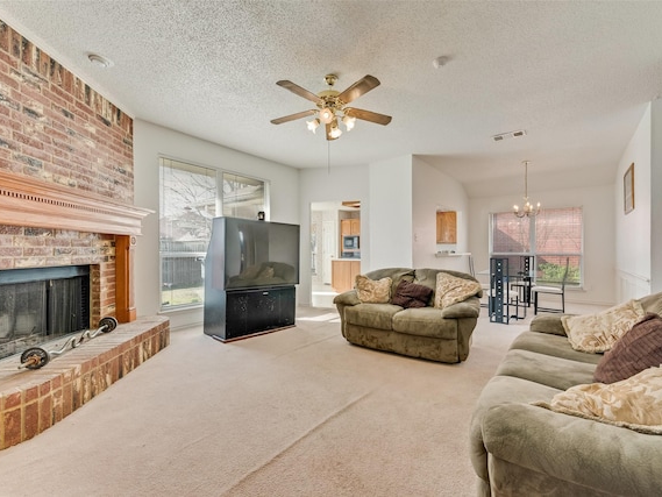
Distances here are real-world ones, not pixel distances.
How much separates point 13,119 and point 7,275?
1114mm

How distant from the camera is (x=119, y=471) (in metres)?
1.63

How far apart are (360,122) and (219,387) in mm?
3277

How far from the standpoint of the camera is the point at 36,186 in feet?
7.54

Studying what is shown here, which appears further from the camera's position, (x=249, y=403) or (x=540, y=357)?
(x=249, y=403)

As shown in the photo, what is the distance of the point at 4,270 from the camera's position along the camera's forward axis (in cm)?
232

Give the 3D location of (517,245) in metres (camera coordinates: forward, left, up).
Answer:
(7.26, -4.34, 0.08)

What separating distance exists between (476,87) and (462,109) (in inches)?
19.9

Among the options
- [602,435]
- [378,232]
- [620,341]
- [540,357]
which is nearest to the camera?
[602,435]

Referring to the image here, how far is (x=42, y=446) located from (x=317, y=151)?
4562 millimetres

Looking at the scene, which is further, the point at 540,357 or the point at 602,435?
the point at 540,357

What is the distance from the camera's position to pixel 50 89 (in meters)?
2.67

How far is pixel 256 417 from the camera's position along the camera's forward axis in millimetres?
2146

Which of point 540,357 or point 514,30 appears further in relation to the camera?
point 514,30

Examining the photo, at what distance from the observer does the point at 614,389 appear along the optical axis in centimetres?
112

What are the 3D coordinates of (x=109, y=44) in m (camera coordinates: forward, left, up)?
(2.53, 1.71, 1.58)

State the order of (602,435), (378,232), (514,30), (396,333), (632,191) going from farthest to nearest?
(378,232), (632,191), (396,333), (514,30), (602,435)

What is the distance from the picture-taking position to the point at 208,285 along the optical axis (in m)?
4.28

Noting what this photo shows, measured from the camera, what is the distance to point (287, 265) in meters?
4.70

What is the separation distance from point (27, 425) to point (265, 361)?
1.73m

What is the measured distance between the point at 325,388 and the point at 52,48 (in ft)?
11.4

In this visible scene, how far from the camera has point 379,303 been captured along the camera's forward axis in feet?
12.4

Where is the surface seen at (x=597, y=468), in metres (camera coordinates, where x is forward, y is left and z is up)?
(0.88, -0.76, -0.62)
